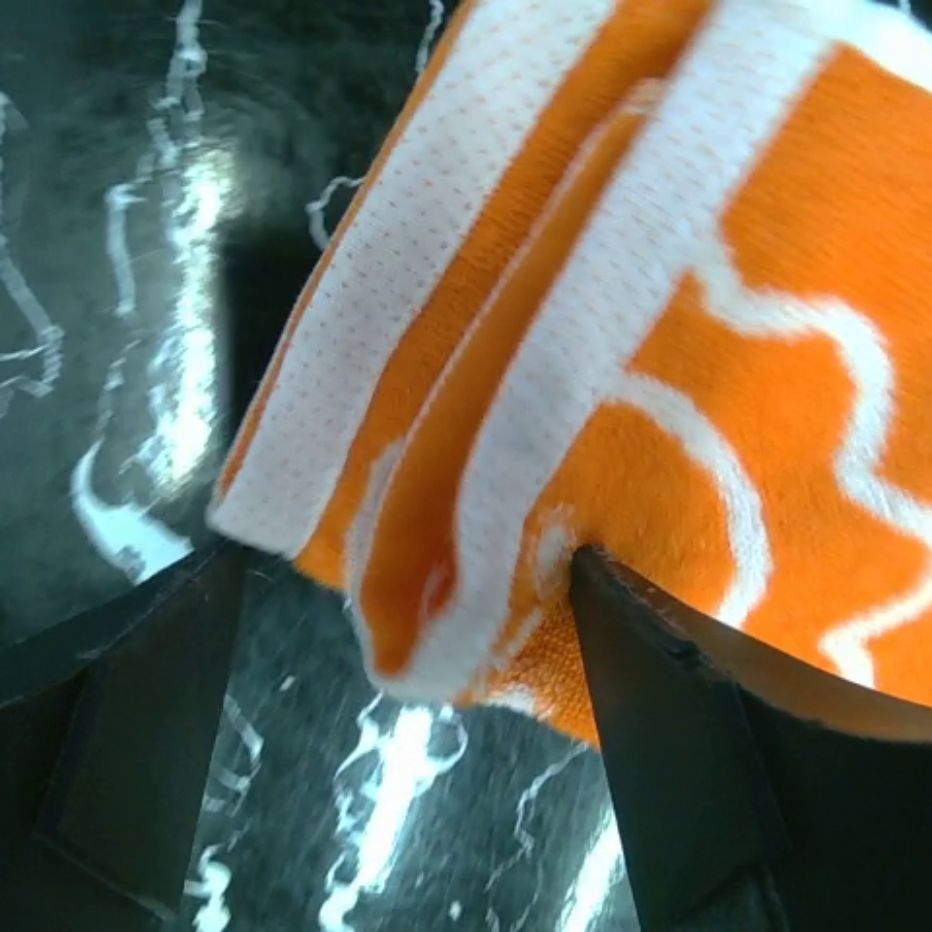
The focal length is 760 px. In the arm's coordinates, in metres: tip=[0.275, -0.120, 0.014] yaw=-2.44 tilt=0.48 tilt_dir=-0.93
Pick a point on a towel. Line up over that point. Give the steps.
Towel: at (670, 292)
Going straight down, the gripper lands at: (406, 571)
Error right in the picture ≈ 0.042 m
Error up in the picture ≈ 0.056 m
Picture right, in the arm's axes = (cos(yaw), sin(yaw)) = (cos(-2.44), sin(-2.44)) = (-0.764, -0.645)
Picture up, in the arm's axes = (-sin(yaw), cos(yaw)) = (0.645, -0.764)
Move = error right · picture right + error up · picture up = 0.042 · (-0.764, -0.645) + 0.056 · (0.645, -0.764) = (0.004, -0.070) m
Goal = tip + move = (0.275, -0.120) + (0.004, -0.070) = (0.279, -0.190) m
Distance to move = √(0.004² + (-0.070)²) = 0.070 m
Lined up before the move (within 0.02 m)? 0.070 ≥ 0.02, so no
